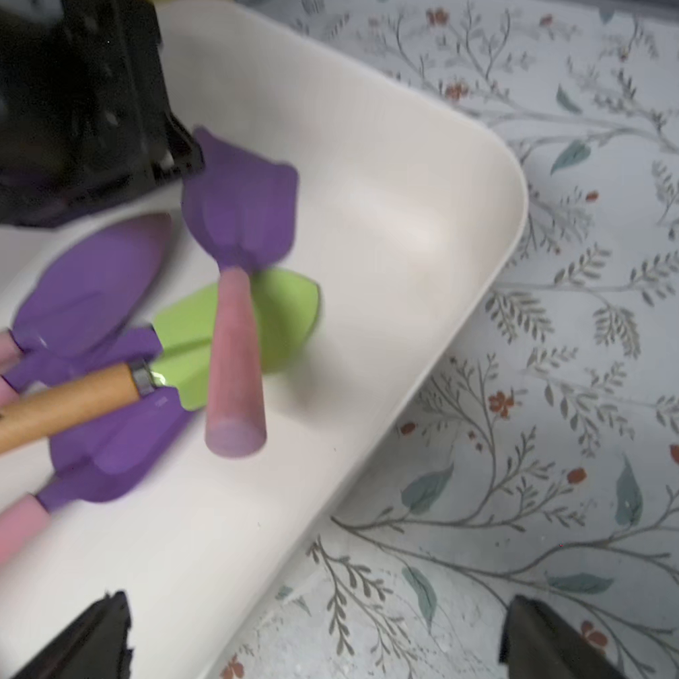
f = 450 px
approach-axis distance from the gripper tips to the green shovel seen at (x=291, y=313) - 18.6 centimeters
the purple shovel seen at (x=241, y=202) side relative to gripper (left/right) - left
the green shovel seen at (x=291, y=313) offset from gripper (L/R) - left by 2.0 centimeters
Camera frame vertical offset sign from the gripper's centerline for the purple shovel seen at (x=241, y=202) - up
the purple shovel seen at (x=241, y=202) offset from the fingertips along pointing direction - 22.0 centimeters
